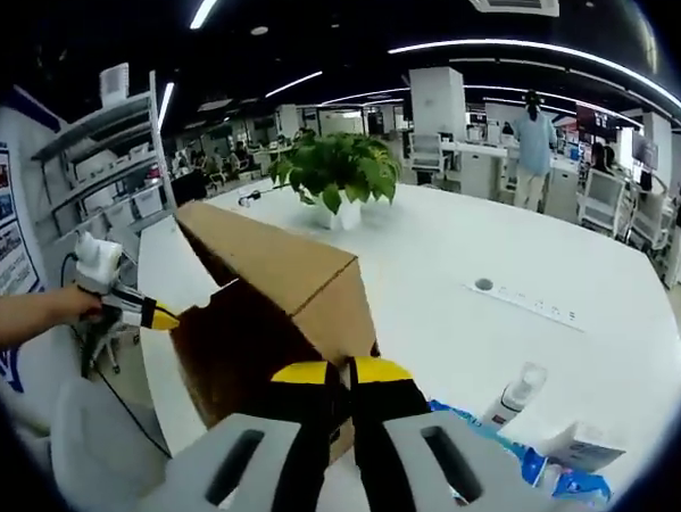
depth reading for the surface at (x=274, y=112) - 5.71 m
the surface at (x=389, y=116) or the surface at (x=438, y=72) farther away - the surface at (x=389, y=116)
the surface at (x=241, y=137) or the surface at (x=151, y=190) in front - the surface at (x=151, y=190)
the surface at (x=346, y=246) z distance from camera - 0.63 m
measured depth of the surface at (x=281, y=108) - 5.65 m
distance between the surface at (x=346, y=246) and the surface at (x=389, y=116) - 6.00 m
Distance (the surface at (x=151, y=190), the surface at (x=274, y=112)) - 5.37 m
